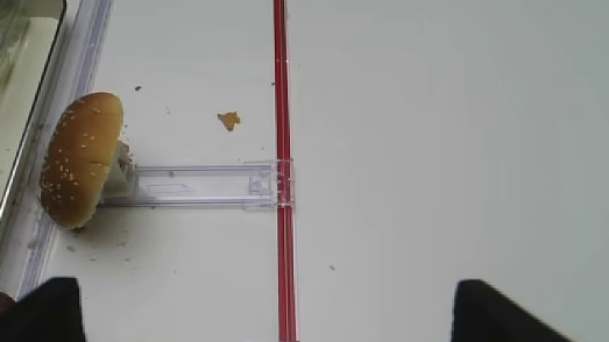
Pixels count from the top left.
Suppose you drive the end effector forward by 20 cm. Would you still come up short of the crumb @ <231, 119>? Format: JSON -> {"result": true}
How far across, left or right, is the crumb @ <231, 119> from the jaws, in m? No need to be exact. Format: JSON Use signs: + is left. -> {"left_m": 0.03}
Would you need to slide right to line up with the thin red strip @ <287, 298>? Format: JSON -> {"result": true}
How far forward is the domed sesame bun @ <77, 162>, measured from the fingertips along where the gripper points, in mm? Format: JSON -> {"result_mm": 205}
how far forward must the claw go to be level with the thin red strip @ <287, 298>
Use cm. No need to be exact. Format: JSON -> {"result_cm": 20}
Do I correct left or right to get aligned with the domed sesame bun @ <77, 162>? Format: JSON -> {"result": "left"}
